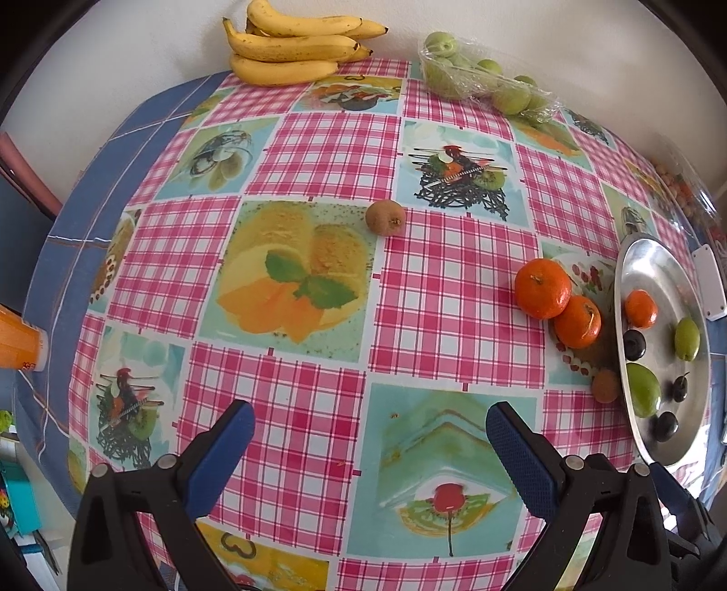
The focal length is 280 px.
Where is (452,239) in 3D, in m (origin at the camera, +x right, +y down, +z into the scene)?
(0.061, -0.059, 0.190)

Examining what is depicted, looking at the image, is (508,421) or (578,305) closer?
(508,421)

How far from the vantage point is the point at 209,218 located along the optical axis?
0.197m

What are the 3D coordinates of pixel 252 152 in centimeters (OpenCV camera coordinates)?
(-11.3, -16.4, 21.9)

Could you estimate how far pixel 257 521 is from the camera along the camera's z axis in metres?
0.134

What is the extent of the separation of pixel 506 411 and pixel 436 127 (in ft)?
0.871

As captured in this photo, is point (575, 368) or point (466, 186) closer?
point (575, 368)

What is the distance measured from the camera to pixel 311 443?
0.497ft

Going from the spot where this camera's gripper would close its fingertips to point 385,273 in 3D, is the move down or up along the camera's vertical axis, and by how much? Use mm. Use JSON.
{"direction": "up", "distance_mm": 65}

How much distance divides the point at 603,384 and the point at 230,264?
28.8cm

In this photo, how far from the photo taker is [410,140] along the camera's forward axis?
22.0 cm

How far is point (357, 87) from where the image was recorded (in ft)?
0.831

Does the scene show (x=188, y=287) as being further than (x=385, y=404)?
Yes

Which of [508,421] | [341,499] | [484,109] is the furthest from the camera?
[484,109]

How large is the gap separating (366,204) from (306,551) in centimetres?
24.7

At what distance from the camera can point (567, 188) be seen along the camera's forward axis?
0.211 metres

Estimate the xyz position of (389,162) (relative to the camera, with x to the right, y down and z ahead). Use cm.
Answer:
(1.8, -13.6, 21.2)

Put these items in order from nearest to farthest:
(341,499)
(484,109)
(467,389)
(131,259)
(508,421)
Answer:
(508,421), (341,499), (467,389), (131,259), (484,109)

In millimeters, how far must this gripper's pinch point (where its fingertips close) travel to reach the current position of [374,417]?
34

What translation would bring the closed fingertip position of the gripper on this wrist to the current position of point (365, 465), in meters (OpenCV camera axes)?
(-0.001, 0.050, 0.017)

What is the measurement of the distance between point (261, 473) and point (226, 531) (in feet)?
0.191

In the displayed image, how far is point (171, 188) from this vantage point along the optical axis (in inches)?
8.26

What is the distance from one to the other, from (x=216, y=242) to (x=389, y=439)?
190 mm

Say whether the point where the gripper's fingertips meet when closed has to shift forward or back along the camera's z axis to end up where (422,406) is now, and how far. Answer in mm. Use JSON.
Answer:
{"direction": "forward", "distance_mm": 28}

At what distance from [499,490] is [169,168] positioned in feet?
1.393

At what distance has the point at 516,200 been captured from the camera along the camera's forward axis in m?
0.204

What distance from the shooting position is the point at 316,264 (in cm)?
18.5
